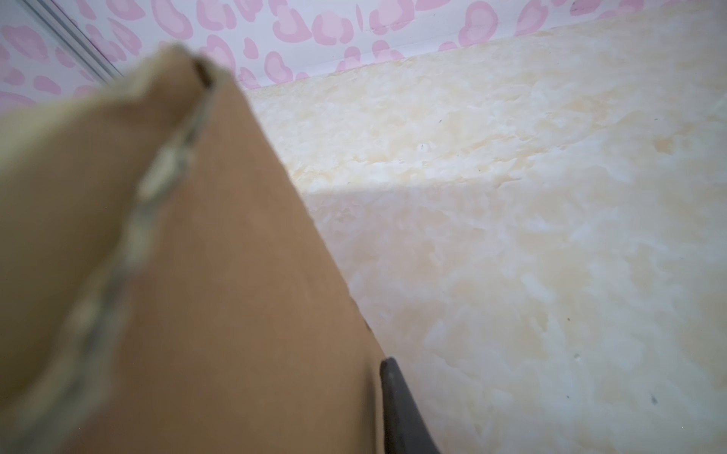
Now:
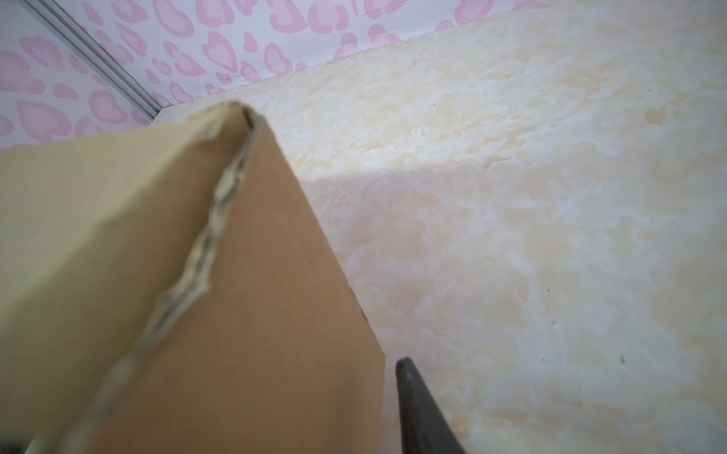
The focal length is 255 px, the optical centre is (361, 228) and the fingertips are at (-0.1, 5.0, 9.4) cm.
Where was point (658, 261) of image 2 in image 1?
[680, 292]
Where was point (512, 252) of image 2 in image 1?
[527, 277]
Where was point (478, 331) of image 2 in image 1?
[495, 363]
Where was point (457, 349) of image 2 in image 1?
[473, 382]
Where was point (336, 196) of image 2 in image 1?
[338, 209]
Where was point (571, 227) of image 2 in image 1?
[588, 252]
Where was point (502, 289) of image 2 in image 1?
[519, 316]
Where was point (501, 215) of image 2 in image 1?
[515, 237]
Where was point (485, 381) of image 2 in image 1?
[505, 419]
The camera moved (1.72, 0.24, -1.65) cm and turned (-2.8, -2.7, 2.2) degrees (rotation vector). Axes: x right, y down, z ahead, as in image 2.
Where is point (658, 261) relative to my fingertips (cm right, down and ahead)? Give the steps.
Match in image 1: (680, 292)
Lens distortion: small
Without the rotation = (680, 292) rotated by (2.8, 2.7, -2.2) degrees = (711, 269)
Shift in x = 711 - 658 = 53 px
Pixels from centre = 711 - 361 = 350 px
Depth = (focal length × move right - pixels from centre × move ahead) / shift = (255 × 1.72 - 350 × (-1.65)) / 53 = (438.6 - (-577.5)) / 53 = 1016.1 / 53 = 19.2 cm
Right of the camera ≈ 22.4 cm
Down from the camera ≈ 2.3 cm
From the fingertips = (right, down, depth) - fingertips = (22.4, 2.3, 19.2) - (-0.1, 5.0, 9.4) = (22.5, -2.7, 9.8) cm
Between the fingers? no
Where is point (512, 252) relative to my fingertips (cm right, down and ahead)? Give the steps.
Match in image 1: (527, 277)
Lens distortion: small
Without the rotation = (527, 277) rotated by (2.8, 2.7, -2.2) degrees = (545, 259)
Shift in x = 545 - 512 = 33 px
Pixels from centre = 545 - 361 = 184 px
Depth = (focal length × move right - pixels from centre × move ahead) / shift = (255 × 1.72 - 184 × (-1.65)) / 33 = (438.6 - (-303.6)) / 33 = 742.2 / 33 = 22.5 cm
Right of the camera = (x - centre x) × depth / focal length = (512 - 361) × 22.5 / 255 = 13.3 cm
Down from the camera = (y - centre y) × depth / focal length = (252 - 228) × 22.5 / 255 = 2.1 cm
From the fingertips = (right, down, depth) - fingertips = (13.3, 2.1, 22.5) - (-0.1, 5.0, 9.4) = (13.4, -2.9, 13.1) cm
Between the fingers? no
